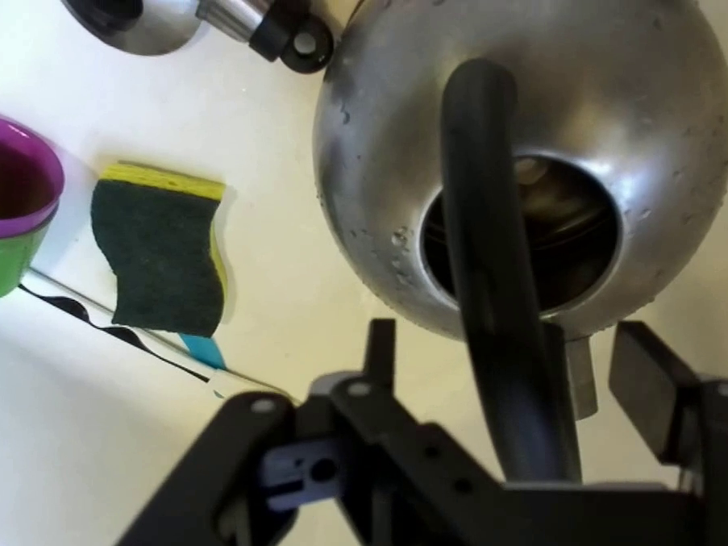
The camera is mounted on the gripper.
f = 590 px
1. What does the sponge @ (155, 206) measure across? Round it. Answer in a sentence.
To fit around the sponge @ (155, 206), the fingers should spread 7 cm.
2. I'm wondering how far the dark arched handle @ (521, 377) is from the kettle @ (613, 65). Round it. Answer in a sentence.
Measured in 3D, the distance from the kettle @ (613, 65) to the dark arched handle @ (521, 377) is 13 cm.
3. Find the depth of the sponge @ (155, 206). Round it. Answer in a sentence.
Seen from the camera, the sponge @ (155, 206) lies at a depth of 35 cm.
4. Which one's nearer, the dark arched handle @ (521, 377) or the kettle @ (613, 65)? Answer in a sentence.
For the dark arched handle @ (521, 377) versus the kettle @ (613, 65), closer to the camera is the dark arched handle.
